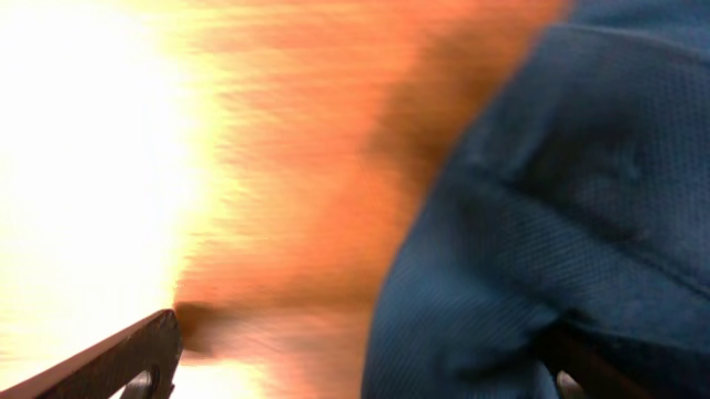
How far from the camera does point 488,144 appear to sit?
10.0 centimetres

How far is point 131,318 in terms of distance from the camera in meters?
0.10

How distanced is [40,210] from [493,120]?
12.5 cm

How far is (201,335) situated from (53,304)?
0.132ft

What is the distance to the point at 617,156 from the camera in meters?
0.10

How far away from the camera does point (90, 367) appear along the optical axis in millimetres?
65

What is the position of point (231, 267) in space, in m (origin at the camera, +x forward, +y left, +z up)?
(0.101, 0.035, -0.019)

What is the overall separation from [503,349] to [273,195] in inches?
3.01

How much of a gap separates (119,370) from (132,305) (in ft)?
0.11

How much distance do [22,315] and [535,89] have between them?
15.4cm

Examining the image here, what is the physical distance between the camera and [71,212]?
9.5 cm

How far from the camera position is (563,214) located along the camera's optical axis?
0.10 meters

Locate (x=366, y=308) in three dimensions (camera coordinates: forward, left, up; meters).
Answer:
(0.106, -0.003, -0.032)

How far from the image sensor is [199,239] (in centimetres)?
9.9

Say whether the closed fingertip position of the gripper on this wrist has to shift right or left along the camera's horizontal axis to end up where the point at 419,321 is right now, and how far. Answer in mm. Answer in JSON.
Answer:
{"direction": "right", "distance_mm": 19}

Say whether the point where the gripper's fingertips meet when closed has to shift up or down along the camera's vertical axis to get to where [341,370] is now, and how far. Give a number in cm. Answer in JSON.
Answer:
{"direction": "down", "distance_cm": 1.8}

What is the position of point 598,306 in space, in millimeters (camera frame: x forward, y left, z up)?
(100, -68, -30)

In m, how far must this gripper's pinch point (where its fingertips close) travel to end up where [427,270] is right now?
0.03

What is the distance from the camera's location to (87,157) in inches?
3.70

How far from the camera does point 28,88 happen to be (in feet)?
0.30

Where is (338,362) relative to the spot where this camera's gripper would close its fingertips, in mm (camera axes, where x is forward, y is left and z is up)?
(13, 4, -15)

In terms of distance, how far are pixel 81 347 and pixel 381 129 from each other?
4.10 inches
